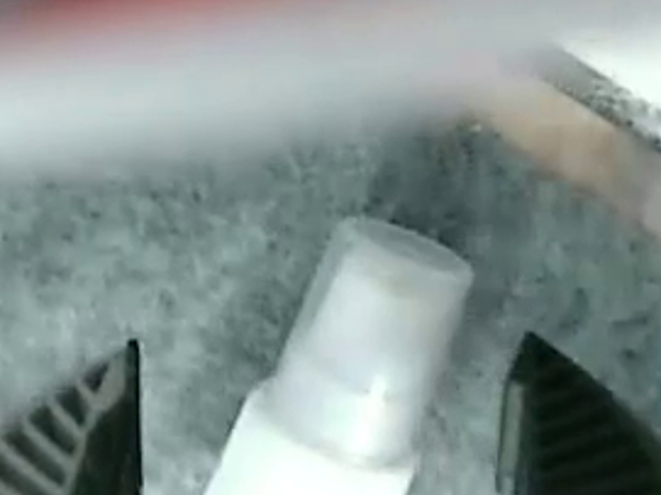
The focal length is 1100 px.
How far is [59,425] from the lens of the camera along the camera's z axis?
10.2 cm

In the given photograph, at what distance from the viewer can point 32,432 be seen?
0.101 meters

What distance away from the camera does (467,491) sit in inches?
6.55

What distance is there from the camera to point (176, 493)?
0.166 m

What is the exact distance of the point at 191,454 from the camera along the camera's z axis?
0.532 feet

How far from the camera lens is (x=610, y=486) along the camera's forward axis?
9.5 cm

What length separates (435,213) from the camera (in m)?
0.144
